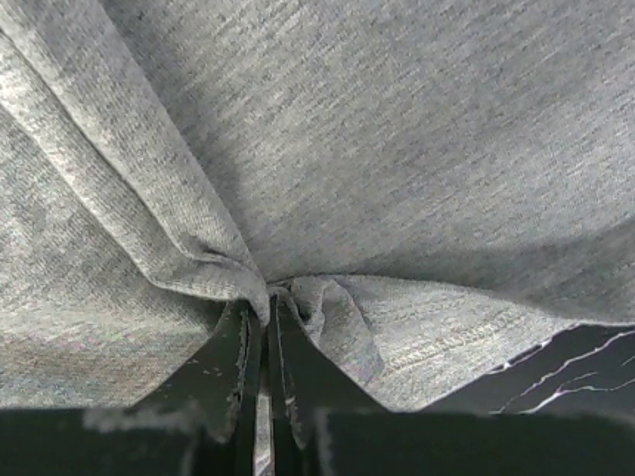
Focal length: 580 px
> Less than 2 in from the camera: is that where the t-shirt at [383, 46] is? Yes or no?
No
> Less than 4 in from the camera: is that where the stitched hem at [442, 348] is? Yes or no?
No
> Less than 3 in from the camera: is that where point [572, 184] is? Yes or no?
No
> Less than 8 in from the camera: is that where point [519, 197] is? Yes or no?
Yes
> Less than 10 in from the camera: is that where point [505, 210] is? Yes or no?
Yes
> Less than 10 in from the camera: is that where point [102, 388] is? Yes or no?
Yes
